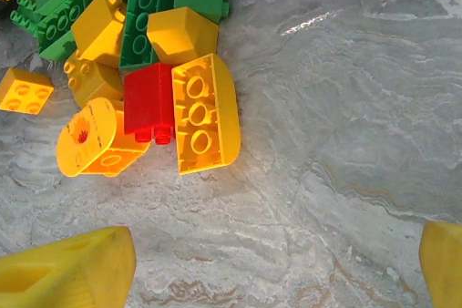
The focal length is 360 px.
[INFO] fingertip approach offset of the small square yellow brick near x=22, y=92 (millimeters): 206
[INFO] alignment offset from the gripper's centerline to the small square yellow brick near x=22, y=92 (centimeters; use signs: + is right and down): [-21.3, 4.4]
